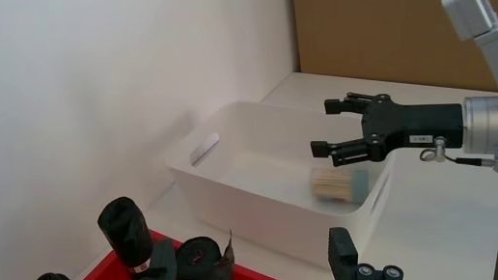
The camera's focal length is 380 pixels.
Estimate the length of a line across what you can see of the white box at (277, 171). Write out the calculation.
True size: about 21.5 cm
Edge pixels: (254, 240), (299, 111)
Size in pixels = sqrt((299 - 254)^2 + (240 - 111)^2) = 137 px
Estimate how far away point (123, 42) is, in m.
0.561
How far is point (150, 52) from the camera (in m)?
0.606
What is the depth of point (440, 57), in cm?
76.9
